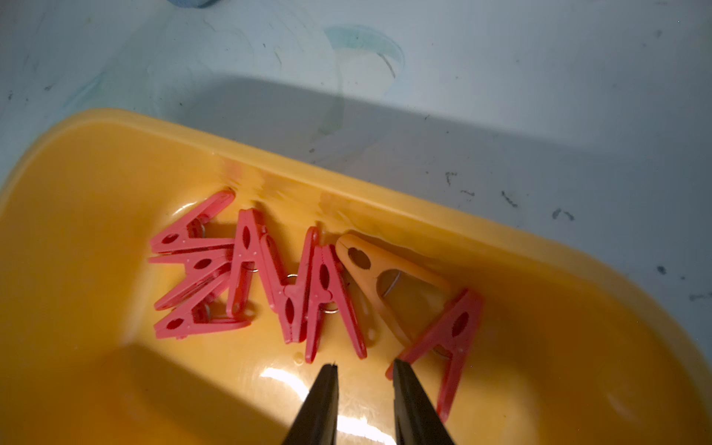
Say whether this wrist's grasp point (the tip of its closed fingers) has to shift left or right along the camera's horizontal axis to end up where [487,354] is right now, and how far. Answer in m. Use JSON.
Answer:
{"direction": "right", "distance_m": 0.061}

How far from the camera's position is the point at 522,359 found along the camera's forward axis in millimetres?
117

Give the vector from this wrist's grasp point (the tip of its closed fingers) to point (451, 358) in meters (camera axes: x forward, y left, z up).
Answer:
(0.023, -0.043, -0.006)

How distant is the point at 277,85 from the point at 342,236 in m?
0.11

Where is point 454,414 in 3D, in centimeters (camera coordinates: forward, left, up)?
(12.1, -4.6, -8.3)

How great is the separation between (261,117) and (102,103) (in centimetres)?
14.0

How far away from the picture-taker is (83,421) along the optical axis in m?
0.13

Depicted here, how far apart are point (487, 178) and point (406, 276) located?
6.5cm

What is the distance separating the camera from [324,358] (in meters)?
0.14

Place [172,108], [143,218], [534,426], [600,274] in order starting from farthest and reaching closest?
[172,108] → [143,218] → [534,426] → [600,274]

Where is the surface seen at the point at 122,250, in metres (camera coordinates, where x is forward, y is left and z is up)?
(0.142, 0.134, -0.011)

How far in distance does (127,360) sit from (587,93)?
0.987 feet

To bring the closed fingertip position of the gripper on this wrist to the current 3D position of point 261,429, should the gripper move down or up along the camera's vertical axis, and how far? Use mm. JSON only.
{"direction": "down", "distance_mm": 53}

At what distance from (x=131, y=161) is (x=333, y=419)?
0.14m

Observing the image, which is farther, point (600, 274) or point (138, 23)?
point (138, 23)

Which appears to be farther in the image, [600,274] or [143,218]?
[143,218]

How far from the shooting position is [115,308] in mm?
149

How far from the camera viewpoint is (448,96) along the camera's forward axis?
0.14 metres

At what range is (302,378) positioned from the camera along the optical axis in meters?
0.14

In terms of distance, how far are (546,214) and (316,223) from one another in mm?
120

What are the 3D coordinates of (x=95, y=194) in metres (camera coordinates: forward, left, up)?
(0.120, 0.127, 0.016)

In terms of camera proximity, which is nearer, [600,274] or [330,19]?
[600,274]

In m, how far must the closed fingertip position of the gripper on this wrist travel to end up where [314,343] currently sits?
0.04

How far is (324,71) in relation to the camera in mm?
160

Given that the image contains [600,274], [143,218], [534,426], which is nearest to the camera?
[600,274]

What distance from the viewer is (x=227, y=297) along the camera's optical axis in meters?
0.14

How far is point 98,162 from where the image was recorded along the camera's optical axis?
11.3 cm
